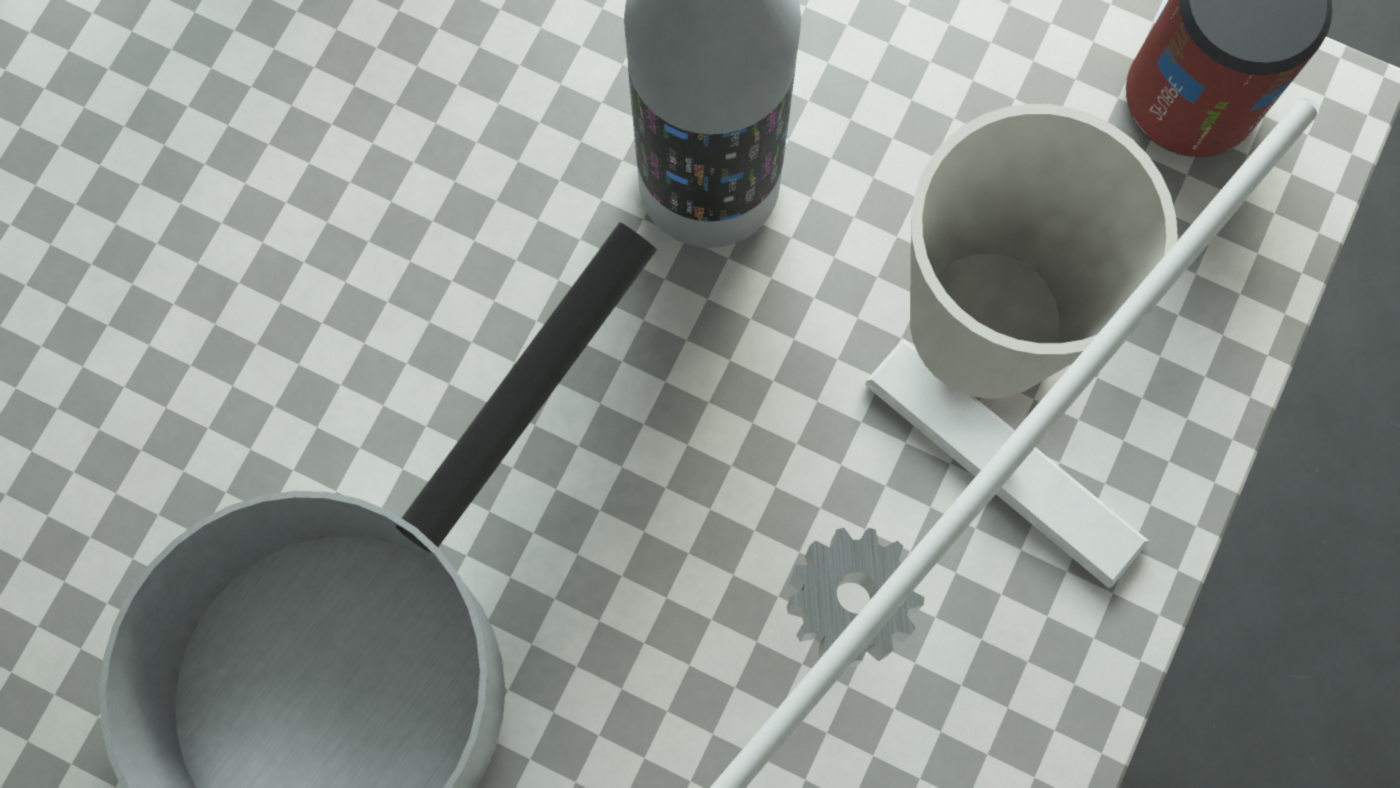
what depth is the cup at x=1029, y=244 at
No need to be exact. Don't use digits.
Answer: Fifty-three centimetres
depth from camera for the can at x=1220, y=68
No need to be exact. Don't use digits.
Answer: Seventy-nine centimetres
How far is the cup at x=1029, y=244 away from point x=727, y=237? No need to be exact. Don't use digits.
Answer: Thirty-five centimetres
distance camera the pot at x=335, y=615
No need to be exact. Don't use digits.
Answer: Eighty-two centimetres
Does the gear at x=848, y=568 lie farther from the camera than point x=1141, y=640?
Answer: No
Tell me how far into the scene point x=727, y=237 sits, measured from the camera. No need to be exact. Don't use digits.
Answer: Eighty-seven centimetres
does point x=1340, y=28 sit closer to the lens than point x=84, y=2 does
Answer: No
